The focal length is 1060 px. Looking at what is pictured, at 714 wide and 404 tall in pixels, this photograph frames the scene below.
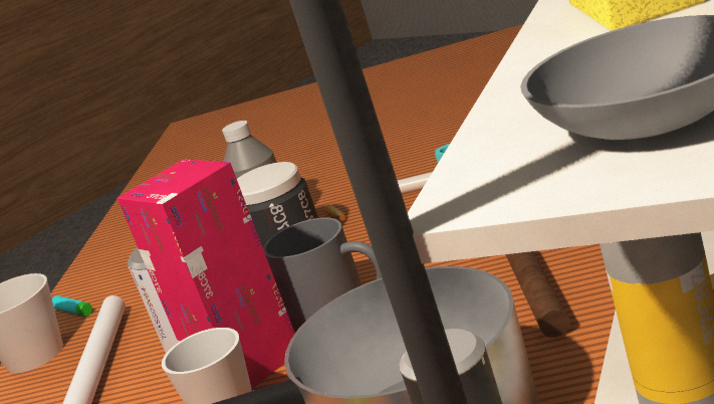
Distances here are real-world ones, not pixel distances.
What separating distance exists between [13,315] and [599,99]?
2.453 feet

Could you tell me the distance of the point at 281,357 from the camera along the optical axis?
3.144 feet

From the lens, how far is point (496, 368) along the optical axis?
0.71 m

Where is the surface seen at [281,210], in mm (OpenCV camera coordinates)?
(-79, 9, 1113)

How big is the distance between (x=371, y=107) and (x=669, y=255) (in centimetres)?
29.5

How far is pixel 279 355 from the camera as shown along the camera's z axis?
0.96m

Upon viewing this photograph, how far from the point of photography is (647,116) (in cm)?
44.4

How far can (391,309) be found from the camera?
84.7 centimetres

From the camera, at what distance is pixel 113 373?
1.05 meters

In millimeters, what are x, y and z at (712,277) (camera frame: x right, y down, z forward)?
(263, 56, 790)

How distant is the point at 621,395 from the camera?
745 mm

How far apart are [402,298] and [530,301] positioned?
449 mm

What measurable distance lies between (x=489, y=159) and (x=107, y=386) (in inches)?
24.92

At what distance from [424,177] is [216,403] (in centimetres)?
56.2

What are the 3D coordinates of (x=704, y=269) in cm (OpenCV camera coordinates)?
(21.8, 4.3, 67.0)

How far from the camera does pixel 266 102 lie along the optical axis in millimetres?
1804

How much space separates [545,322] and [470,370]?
0.25 meters

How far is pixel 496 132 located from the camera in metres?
0.54
